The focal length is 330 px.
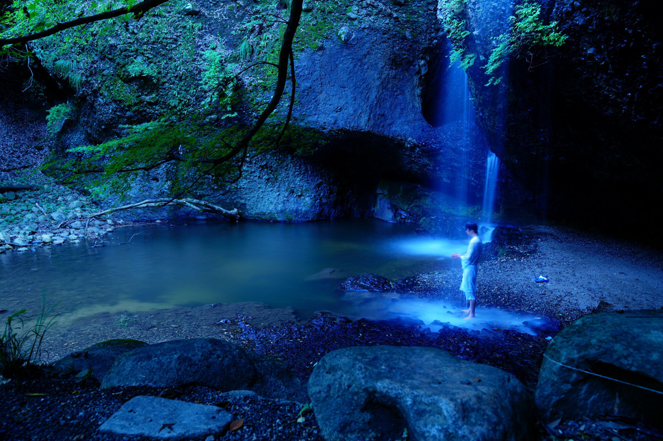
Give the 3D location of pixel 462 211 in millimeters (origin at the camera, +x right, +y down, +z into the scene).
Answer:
(6262, -435, 15984)

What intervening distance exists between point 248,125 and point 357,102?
37.2ft

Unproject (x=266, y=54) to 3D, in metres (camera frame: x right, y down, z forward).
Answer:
(-2.93, -7.43, 14.99)

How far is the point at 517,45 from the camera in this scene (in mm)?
7559

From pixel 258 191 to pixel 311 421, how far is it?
16.2 m

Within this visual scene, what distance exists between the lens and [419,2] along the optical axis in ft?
46.4

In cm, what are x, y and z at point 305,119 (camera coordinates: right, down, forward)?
(-117, -462, 1522)

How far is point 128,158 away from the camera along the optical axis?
12.7 ft

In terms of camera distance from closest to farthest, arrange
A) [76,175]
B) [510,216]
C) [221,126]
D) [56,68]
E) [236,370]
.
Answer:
[236,370] → [76,175] → [221,126] → [510,216] → [56,68]

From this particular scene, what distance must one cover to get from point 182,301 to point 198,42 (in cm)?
1388

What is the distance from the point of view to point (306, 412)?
253 centimetres

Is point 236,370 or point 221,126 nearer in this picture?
point 236,370

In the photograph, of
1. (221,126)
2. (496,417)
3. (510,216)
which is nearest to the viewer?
(496,417)

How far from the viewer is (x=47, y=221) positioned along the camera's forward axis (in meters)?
13.9

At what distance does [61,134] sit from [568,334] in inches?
955

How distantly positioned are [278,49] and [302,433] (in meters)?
15.2

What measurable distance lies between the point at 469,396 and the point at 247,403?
1.62 metres

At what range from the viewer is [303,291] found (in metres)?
7.55

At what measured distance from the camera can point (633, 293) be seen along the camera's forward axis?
600 centimetres

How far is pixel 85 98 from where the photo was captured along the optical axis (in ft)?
57.0

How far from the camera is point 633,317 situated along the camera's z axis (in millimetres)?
2602

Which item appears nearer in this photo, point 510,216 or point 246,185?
point 510,216

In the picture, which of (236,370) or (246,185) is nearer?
(236,370)
